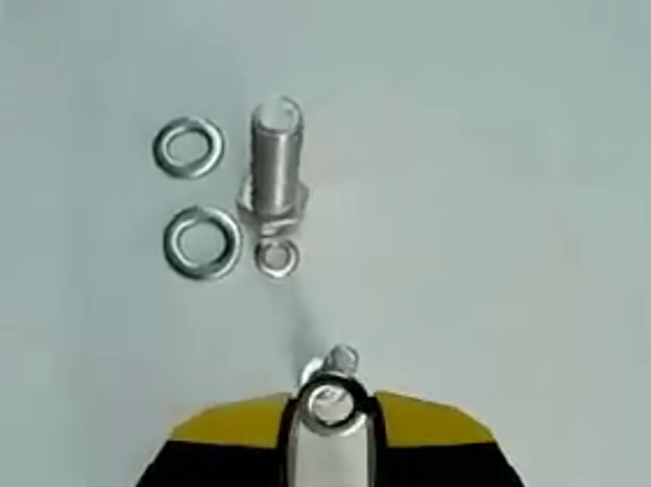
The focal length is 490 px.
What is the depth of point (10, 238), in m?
0.21
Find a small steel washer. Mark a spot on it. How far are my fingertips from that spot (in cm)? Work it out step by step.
Where the fingertips would meet: at (351, 379), depth ≈ 12.8 cm
Small steel washer: at (185, 169), depth ≈ 23.4 cm
Forward = object depth - fingertip depth = 23.4 - 12.8 = 10.6 cm
Right of the fingertips ≈ -7.3 cm
Down from the fingertips ≈ -6.1 cm
Distance = √(forward² + right² + down²) = √(10.6² + (-7.3)² + (-6.1)²) = 14.2 cm
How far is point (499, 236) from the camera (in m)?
0.23
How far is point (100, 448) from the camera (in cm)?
16.5
